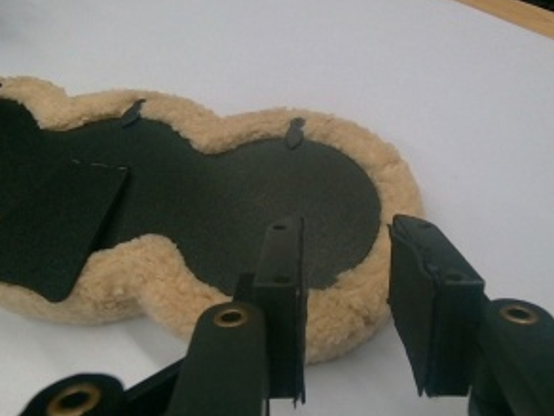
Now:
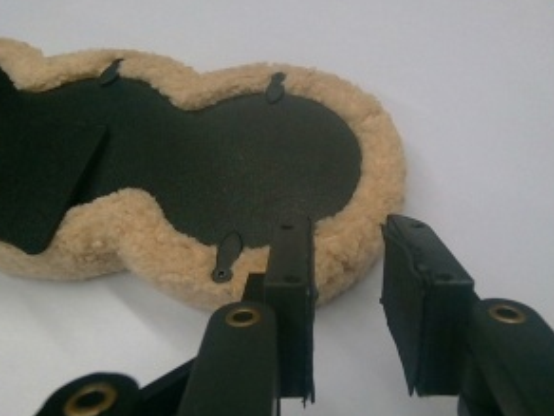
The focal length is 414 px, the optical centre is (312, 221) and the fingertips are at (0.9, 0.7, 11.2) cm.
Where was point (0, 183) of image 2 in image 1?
[23, 226]
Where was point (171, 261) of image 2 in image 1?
[193, 312]
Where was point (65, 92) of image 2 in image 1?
[87, 132]
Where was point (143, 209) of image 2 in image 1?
[165, 257]
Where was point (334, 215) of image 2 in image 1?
[355, 268]
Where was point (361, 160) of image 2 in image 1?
[380, 211]
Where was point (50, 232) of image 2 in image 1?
[72, 279]
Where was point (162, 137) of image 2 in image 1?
[184, 182]
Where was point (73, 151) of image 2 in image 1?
[95, 194]
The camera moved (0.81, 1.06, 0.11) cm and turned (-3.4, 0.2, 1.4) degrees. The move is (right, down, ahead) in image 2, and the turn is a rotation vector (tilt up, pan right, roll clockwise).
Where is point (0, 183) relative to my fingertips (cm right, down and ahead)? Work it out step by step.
Same point in image 1: (23, 226)
Lens distortion: small
Without the rotation = (23, 226) rotated by (3.4, -0.2, -1.4) degrees = (21, 209)
Disparity in y = 209 - 183 = 26 px
Pixels from centre = 209 - 221 = -12 px
Depth = (focal length * move down - pixels from centre * move ahead) / disparity = (414 * 1.06 - (-12) * 0.11) / 26 = (438.84 - (-1.32)) / 26 = 440.16 / 26 = 16.9 cm
Right of the camera: about -12.9 cm
Down from the camera: about -1.6 cm
From the fingertips = (right, down, depth) - fingertips = (-12.9, -1.6, 16.9) - (0.9, 0.7, 11.2) = (-13.8, -2.3, 5.7) cm
Is that point where the fingertips would close? no
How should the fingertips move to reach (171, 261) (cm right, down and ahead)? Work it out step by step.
Same point in image 1: (193, 312)
Lens distortion: small
Without the rotation = (193, 312) rotated by (3.4, -0.2, -1.4) degrees = (195, 289)
Disparity in y = 289 - 261 = 28 px
Pixels from centre = 289 - 221 = 68 px
Depth = (focal length * move down - pixels from centre * move ahead) / disparity = (414 * 1.06 - 68 * 0.11) / 28 = (438.84 - 7.48) / 28 = 431.36 / 28 = 15.4 cm
Right of the camera = (x - centre x) * depth / focal length = (171 - 312) * 15.4 / 414 = -5.2 cm
Down from the camera = (y - centre y) * depth / focal length = (261 - 221) * 15.4 / 414 = 1.5 cm
From the fingertips = (right, down, depth) - fingertips = (-5.2, 1.5, 15.4) - (0.9, 0.7, 11.2) = (-6.1, 0.8, 4.2) cm
Is that point where the fingertips would close? no
